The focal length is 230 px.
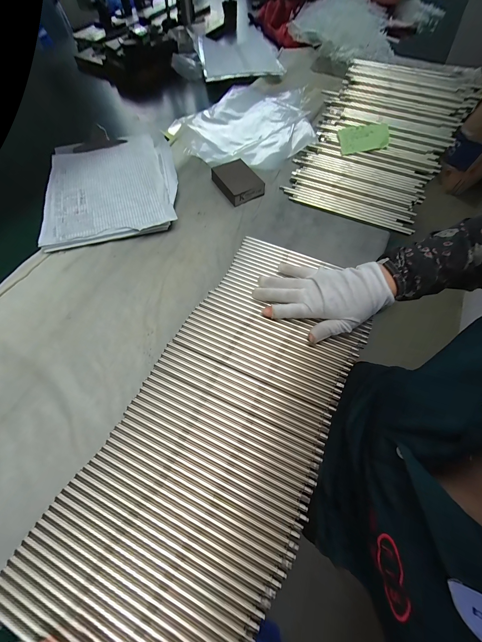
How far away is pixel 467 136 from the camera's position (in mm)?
1569

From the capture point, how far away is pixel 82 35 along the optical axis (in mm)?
807

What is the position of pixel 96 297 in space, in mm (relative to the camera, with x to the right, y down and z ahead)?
(-224, -37, 350)

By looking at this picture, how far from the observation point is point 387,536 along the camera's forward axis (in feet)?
0.62

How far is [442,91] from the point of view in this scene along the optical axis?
0.49 meters

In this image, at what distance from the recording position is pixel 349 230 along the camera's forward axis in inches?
16.17

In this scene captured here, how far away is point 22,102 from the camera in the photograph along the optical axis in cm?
149.2

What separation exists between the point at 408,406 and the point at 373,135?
53.8 centimetres

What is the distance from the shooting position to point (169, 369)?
0.30 metres

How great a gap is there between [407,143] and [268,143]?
0.966 ft

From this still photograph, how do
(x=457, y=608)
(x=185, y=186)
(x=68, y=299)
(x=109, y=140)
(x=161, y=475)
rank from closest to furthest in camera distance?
1. (x=457, y=608)
2. (x=161, y=475)
3. (x=68, y=299)
4. (x=185, y=186)
5. (x=109, y=140)

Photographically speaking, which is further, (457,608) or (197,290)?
(197,290)

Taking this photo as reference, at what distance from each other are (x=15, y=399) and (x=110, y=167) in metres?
0.46

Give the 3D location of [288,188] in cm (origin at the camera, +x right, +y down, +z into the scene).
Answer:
(9.8, -27.2, 46.3)

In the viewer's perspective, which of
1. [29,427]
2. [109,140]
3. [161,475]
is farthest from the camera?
[109,140]

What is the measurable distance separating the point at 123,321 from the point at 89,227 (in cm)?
20.0

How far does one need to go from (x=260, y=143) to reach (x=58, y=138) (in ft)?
6.16

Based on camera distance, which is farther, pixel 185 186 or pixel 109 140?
pixel 109 140

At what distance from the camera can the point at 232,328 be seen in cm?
31.9

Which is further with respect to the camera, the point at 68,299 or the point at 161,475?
the point at 68,299

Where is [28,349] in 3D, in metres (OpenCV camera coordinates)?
(-0.291, 0.039, 0.310)

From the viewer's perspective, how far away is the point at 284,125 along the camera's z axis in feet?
1.96

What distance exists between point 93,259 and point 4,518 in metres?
0.34
